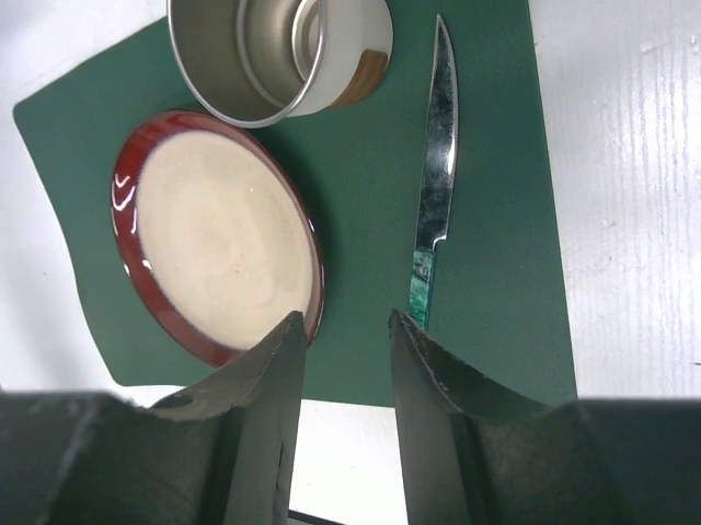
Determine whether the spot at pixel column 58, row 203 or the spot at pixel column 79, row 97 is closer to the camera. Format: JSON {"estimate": "spot at pixel column 79, row 97"}
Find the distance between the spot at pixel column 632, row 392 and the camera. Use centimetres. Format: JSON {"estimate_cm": 22.9}
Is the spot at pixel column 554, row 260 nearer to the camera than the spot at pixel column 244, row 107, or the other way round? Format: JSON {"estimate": "spot at pixel column 244, row 107"}
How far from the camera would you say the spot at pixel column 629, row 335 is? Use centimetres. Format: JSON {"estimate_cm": 22.0}
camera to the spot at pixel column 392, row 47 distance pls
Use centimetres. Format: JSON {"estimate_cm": 22.0}
